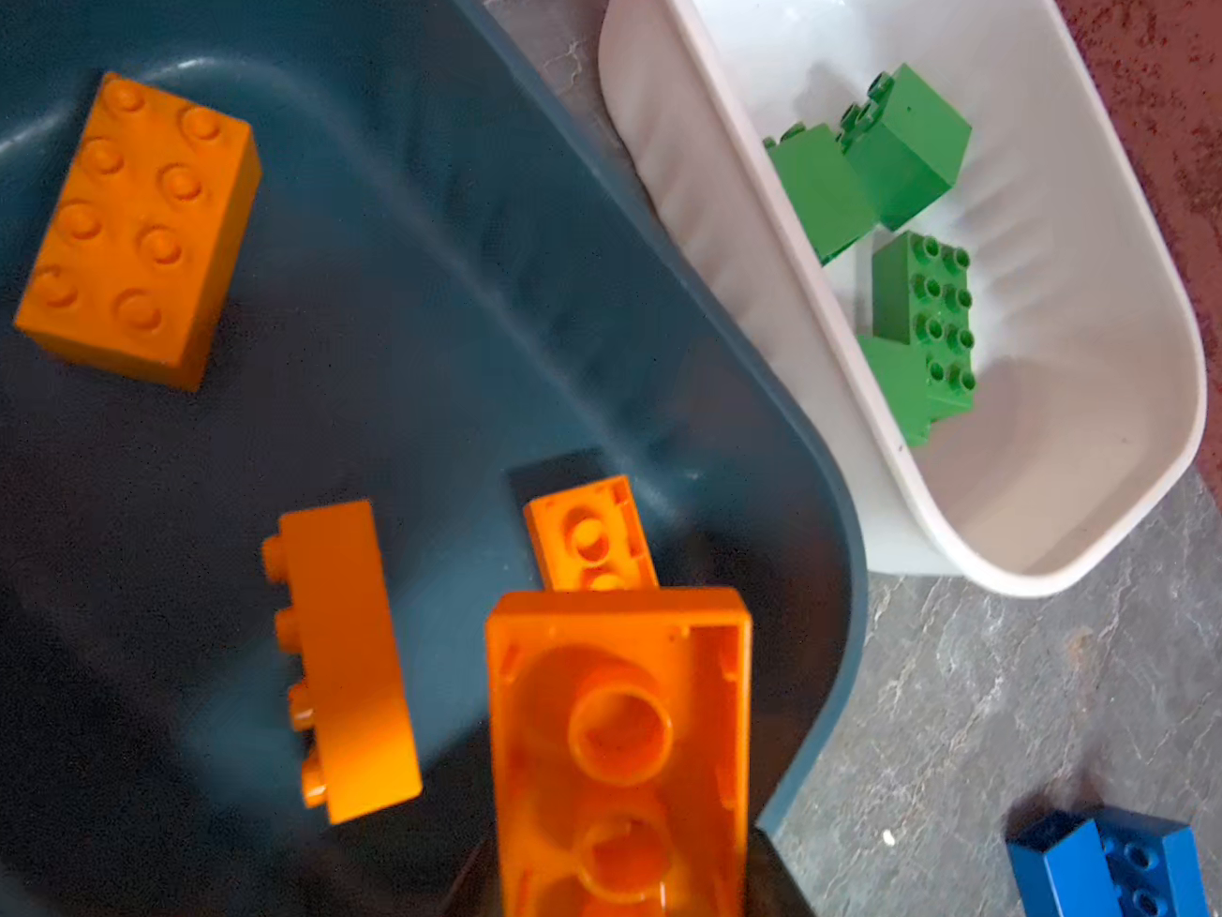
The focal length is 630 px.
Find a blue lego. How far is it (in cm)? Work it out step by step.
Pixel: (1065, 894)
Opposite edges: (1021, 899), (1109, 875)
Span in the image = √((1109 − 1021)² + (899 − 875)²) = 91 px
True span ≈ 3.5 cm
Depth = focal length × true span ÷ span in the image = 630 × 3.5 ÷ 91 = 24.2 cm
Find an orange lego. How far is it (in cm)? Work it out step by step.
Pixel: (128, 285)
Opposite edges: (101, 369), (193, 104)
Span in the image = √((193 − 101)² + (369 − 104)²) = 281 px
True span ≈ 6.4 cm
Depth = focal length × true span ÷ span in the image = 630 × 6.4 ÷ 281 = 14.3 cm
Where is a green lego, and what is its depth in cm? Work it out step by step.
Pixel: (903, 137)
Opposite edges: (857, 104), (945, 192)
Span in the image = √((945 − 857)² + (192 − 104)²) = 124 px
True span ≈ 4.7 cm
Depth = focal length × true span ÷ span in the image = 630 × 4.7 ÷ 124 = 23.9 cm
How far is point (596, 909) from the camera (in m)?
0.08
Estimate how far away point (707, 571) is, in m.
0.20
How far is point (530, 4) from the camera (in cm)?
22.4
